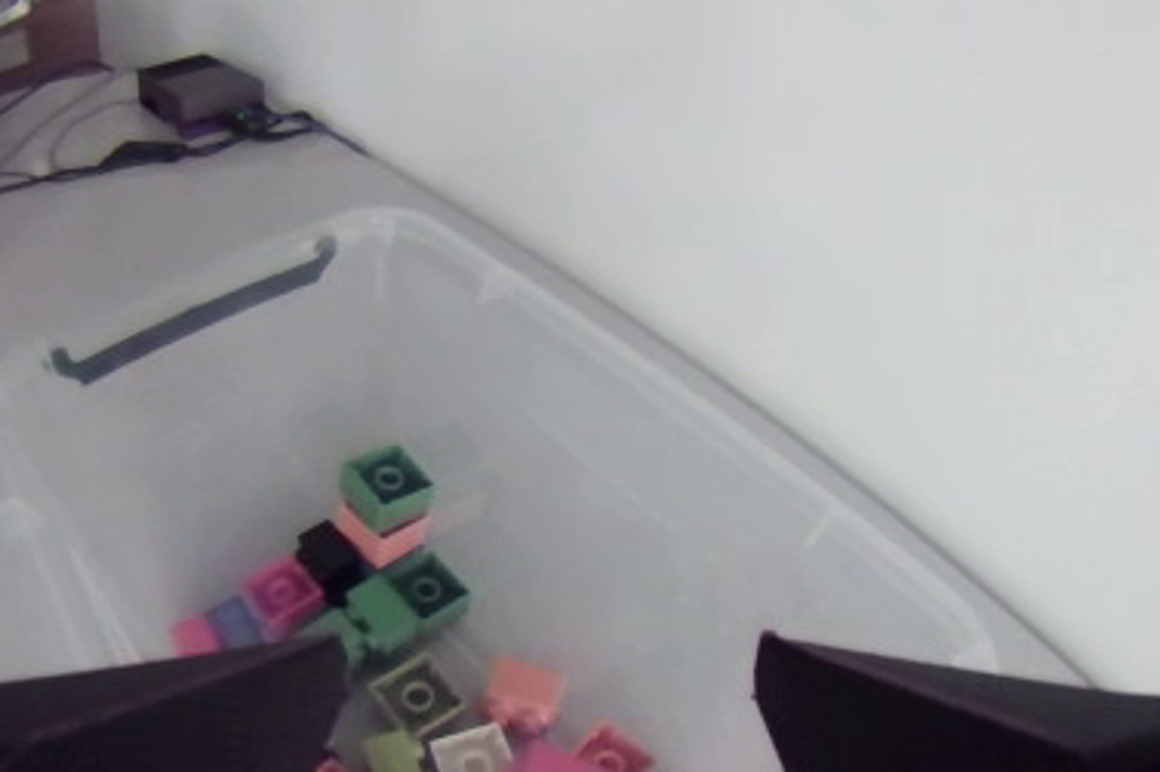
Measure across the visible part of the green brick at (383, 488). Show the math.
Real size ≈ 3.8 cm
Edges: (348, 507), (419, 471)
Apparent size = √((419 - 348)² + (507 - 471)²) = 80 px
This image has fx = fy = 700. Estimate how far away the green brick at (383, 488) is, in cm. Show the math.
Depth = focal length · real size / apparent size = 700 · 3.8 / 80 = 33.2 cm
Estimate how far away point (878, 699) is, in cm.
7.5
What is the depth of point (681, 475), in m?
0.220
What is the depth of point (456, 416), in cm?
29.2
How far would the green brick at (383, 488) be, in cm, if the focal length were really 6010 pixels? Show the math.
Depth = focal length · real size / apparent size = 6010 · 3.8 / 80 = 285.5 cm
